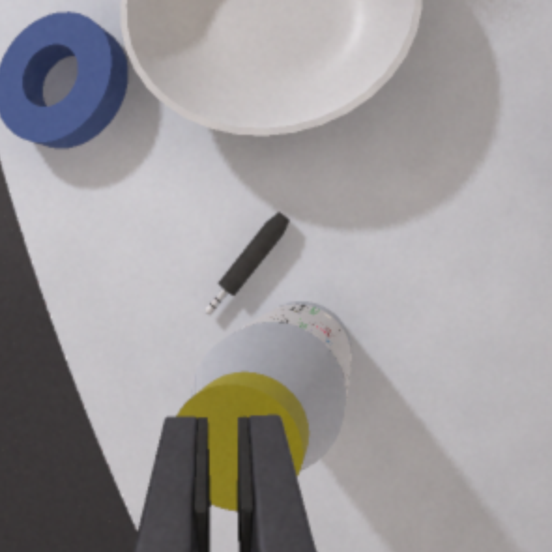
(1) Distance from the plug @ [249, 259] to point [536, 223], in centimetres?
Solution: Best guess: 12.5 centimetres.
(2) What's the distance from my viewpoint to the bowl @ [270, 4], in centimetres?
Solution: The camera is 22.7 centimetres from the bowl @ [270, 4].
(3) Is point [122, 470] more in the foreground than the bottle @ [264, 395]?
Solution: No.
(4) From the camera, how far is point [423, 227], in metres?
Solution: It's roughly 0.225 metres from the lens.
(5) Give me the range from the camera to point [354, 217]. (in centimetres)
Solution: Roughly 23.0 centimetres from the viewpoint.
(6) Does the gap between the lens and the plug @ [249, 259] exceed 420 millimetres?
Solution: No.
